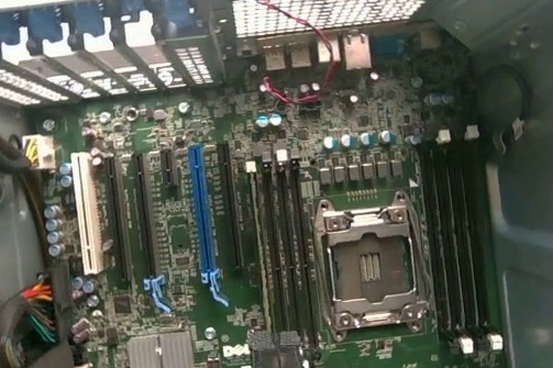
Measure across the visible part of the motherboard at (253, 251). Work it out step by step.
Actual span ≈ 30.6 cm
Opposite edges: (71, 274), (487, 223)
Apparent span = sqrt((487 - 71)^2 + (274 - 223)^2) = 419 px
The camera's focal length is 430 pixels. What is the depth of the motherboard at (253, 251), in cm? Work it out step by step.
Distance = focal length * actual span / apparent span = 430 * 30.6 / 419 = 31.4 cm
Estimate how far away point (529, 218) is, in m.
0.276
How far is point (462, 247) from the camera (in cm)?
31.3
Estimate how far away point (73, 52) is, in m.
0.213
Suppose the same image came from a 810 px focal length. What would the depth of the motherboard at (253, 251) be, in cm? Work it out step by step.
Distance = focal length * actual span / apparent span = 810 * 30.6 / 419 = 59.2 cm
